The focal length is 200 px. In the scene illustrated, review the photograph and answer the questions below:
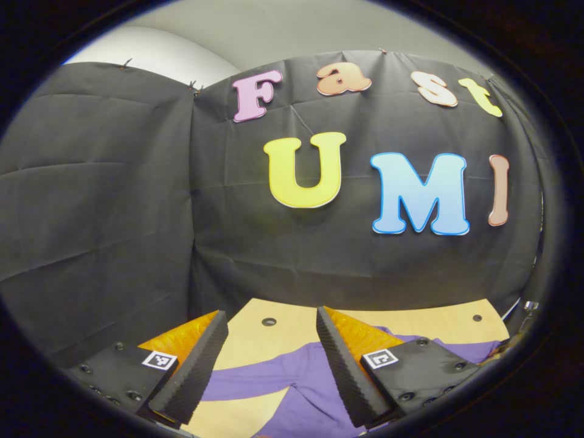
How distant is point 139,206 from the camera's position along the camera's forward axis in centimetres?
77.6

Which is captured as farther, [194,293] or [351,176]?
[194,293]

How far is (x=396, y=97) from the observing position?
1.909 ft

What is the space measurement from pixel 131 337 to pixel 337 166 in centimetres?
135.3

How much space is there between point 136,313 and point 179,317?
32.3 centimetres

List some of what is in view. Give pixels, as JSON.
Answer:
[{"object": "garment", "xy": [303, 380]}]

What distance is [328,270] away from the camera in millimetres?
762

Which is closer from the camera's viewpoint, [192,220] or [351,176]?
[351,176]

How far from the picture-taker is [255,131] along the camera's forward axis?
34.50 inches

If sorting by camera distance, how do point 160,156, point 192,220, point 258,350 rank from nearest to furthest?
point 258,350 < point 160,156 < point 192,220

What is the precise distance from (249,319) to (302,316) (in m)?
0.231

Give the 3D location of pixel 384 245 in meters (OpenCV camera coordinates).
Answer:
(0.347, 0.108, 0.659)

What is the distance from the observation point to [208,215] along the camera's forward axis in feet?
3.324

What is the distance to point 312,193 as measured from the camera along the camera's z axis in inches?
30.38

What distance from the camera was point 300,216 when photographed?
0.798 meters

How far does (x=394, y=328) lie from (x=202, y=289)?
43.41 inches

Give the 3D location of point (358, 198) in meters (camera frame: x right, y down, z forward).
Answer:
(0.253, -0.090, 0.701)

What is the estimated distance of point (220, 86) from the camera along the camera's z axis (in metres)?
0.948
